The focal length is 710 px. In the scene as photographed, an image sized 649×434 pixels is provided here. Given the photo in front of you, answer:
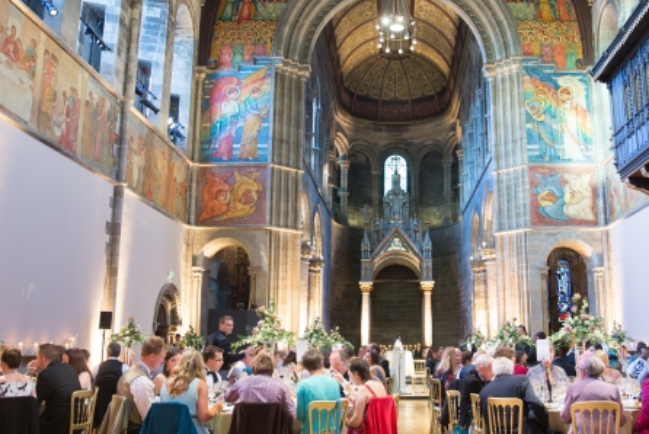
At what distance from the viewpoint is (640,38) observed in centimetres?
1103

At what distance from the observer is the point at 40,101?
1076cm

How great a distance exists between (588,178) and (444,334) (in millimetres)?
12647

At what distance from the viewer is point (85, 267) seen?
1223 centimetres

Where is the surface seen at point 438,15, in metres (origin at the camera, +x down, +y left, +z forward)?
(-7.49, -4.25, 26.06)

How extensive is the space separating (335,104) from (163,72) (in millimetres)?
14286

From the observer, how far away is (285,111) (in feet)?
61.8

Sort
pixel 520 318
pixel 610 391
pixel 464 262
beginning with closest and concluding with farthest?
pixel 610 391 < pixel 520 318 < pixel 464 262

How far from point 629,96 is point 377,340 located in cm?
1929

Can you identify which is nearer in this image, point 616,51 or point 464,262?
point 616,51

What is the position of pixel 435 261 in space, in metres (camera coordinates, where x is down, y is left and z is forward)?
(1.91, -4.79, 30.32)

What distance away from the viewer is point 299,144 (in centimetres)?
1899

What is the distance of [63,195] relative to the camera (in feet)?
37.4

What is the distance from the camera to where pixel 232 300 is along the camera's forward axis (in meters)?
24.1

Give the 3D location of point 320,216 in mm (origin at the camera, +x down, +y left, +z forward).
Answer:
(-29, 99, 25163)

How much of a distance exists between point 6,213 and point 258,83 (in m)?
9.93

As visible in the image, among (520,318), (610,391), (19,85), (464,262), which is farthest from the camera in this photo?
(464,262)

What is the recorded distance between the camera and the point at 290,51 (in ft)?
62.6

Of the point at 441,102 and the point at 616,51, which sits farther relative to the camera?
the point at 441,102

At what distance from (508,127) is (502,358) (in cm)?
1297

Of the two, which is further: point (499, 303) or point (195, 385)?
point (499, 303)

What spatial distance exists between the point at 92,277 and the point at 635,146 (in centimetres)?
939

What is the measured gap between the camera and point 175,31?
18.2 m
